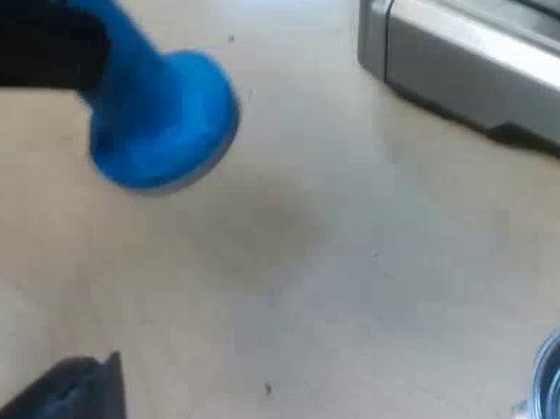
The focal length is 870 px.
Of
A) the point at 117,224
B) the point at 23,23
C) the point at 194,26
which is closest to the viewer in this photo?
the point at 23,23

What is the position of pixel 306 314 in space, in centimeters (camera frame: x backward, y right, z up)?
(-36.5, 1.1, -4.4)

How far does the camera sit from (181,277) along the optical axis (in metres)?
0.39

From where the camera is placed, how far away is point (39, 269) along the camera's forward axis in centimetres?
41.2

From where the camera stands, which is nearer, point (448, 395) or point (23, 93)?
point (448, 395)

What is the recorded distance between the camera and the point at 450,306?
35.0 centimetres

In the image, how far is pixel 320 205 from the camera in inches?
15.42

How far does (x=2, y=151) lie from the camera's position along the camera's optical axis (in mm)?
457

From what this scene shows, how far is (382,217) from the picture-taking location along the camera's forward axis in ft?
1.25

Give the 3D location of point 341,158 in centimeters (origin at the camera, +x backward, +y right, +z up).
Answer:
(-40.3, 2.8, 2.4)

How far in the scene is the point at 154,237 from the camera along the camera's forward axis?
40.6 cm

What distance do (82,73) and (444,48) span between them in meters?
0.17

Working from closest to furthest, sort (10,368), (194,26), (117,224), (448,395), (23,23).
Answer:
(23,23), (448,395), (10,368), (117,224), (194,26)

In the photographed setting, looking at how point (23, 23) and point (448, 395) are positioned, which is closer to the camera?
point (23, 23)

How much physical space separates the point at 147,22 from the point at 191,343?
0.20m

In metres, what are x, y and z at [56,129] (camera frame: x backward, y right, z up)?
(-0.456, -0.112, 0.040)

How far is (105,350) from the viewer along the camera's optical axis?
0.38m

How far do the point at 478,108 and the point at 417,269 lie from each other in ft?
0.24

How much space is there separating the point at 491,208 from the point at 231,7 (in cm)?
18.9

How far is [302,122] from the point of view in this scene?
0.42 meters

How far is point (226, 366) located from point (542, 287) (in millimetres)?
132

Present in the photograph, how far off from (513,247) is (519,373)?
0.06 m
